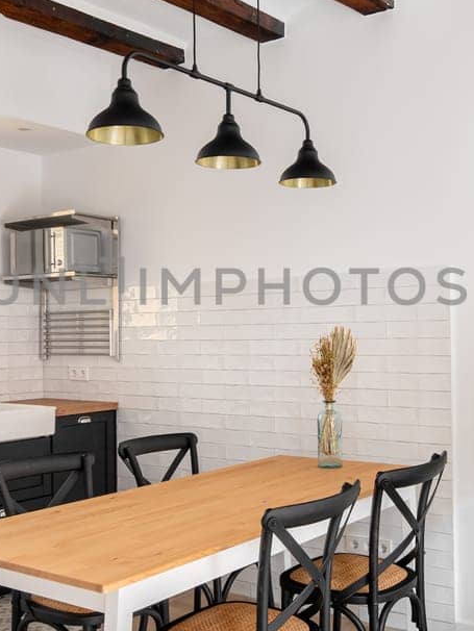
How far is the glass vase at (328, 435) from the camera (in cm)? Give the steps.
Opposite edges: (330, 402), (329, 468)
Real size ≈ 27.7 cm
Size in pixels = √((330 - 329)² + (468 - 402)²) = 66 px
Focal length ≈ 910 px
Depth = focal length × real size / size in pixels = 910 × 27.7 / 66 = 381.9 cm
